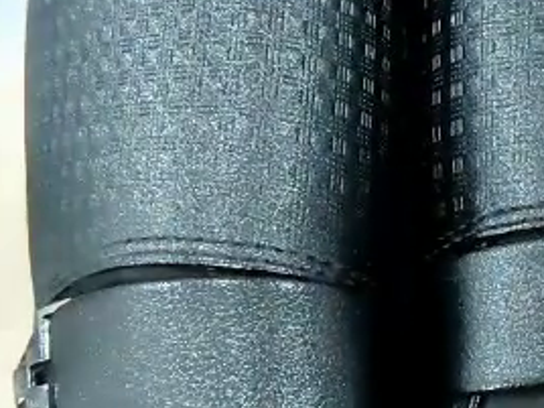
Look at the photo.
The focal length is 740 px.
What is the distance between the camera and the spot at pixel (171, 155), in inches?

4.0

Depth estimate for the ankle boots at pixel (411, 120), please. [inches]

4.4

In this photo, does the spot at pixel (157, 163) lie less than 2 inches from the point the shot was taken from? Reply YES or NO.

NO

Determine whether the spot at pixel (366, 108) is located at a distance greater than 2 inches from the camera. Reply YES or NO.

YES

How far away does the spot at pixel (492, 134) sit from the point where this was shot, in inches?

3.9

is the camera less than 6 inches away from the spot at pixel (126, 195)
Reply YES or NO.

YES

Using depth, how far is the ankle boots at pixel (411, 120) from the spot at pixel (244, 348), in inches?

1.7

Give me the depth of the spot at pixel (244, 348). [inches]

3.8

